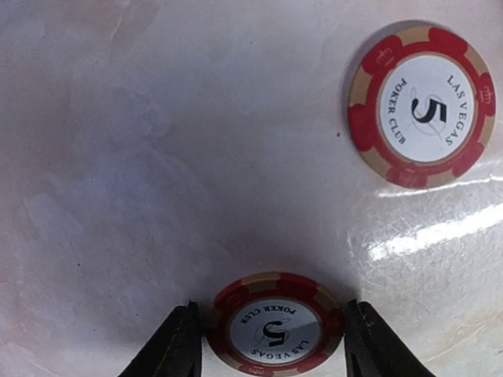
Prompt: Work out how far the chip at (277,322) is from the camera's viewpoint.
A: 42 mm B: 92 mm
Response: B

